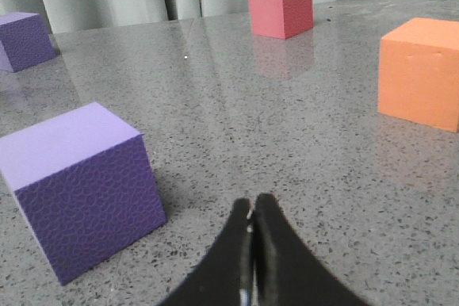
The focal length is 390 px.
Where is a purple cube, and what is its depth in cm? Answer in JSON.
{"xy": [76, 170], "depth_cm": 18.2}
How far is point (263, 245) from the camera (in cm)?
8.7
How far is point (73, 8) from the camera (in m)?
0.660
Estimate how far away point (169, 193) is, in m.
0.252
